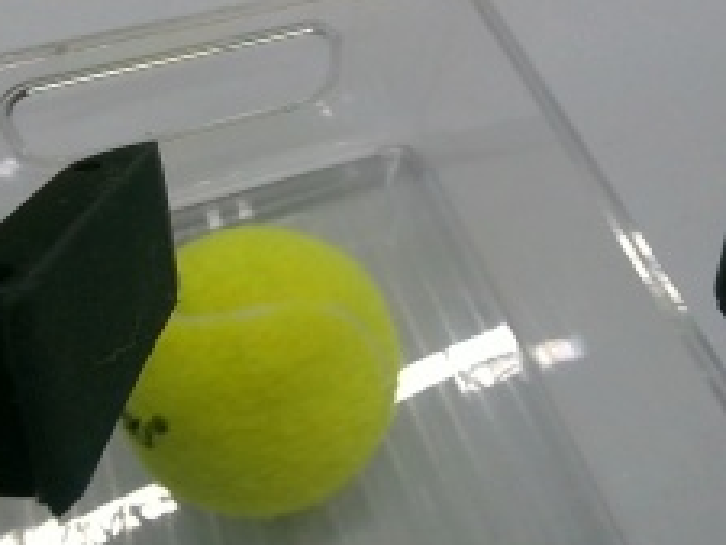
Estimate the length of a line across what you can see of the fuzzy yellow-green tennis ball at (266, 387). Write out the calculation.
Actual span ≈ 6.2 cm
Endpoints: (226, 512), (315, 239)
Span in pixels = √((315 − 226)² + (512 − 239)²) = 287 px
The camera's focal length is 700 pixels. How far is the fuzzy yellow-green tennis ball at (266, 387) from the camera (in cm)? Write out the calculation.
Distance from the camera = focal length × actual span / span in pixels = 700 × 6.2 / 287 = 15.1 cm
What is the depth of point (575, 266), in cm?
23.5
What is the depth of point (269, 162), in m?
0.237
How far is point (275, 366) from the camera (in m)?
0.139
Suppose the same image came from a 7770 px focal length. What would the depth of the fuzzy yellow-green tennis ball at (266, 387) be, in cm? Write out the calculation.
Distance from the camera = focal length × actual span / span in pixels = 7770 × 6.2 / 287 = 167.9 cm
